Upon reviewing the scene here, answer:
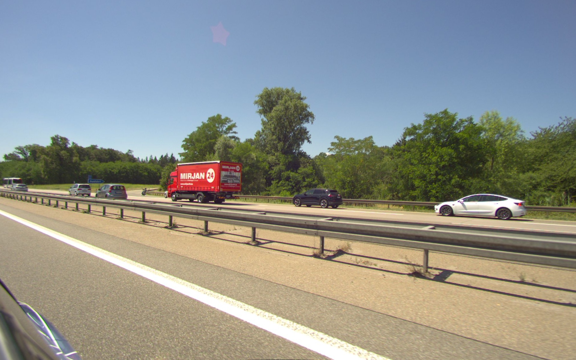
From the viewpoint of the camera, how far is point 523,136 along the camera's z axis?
23.8 m

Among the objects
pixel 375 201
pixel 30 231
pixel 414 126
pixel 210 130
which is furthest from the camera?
pixel 210 130

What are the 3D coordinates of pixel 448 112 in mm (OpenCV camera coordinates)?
(14283, -5620, 25973)

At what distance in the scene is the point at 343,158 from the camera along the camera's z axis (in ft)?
107

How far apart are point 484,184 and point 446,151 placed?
3.71 metres

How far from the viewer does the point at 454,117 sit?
83.3 ft

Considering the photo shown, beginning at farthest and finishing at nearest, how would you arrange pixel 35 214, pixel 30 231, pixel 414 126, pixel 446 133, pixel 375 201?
pixel 375 201 > pixel 414 126 > pixel 446 133 > pixel 35 214 > pixel 30 231

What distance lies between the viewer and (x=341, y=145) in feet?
112

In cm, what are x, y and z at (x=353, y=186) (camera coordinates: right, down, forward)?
(757, 81, 3246)

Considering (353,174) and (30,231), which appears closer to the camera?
(30,231)

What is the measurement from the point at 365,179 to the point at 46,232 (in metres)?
30.2

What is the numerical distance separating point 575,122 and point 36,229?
6021 centimetres

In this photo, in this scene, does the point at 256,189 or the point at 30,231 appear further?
the point at 256,189

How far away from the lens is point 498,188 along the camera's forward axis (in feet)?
74.6

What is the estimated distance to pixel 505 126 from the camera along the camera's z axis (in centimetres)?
2496

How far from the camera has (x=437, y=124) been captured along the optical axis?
25.8 meters

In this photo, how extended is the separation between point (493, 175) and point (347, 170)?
12.8m

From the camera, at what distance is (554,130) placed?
4359cm

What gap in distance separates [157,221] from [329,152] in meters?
25.9

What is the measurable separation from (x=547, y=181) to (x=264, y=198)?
40.9 m

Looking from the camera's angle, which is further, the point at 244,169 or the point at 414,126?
the point at 414,126

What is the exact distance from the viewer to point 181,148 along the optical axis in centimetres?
6935

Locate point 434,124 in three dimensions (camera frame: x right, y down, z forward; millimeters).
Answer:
(13481, -4683, 26745)
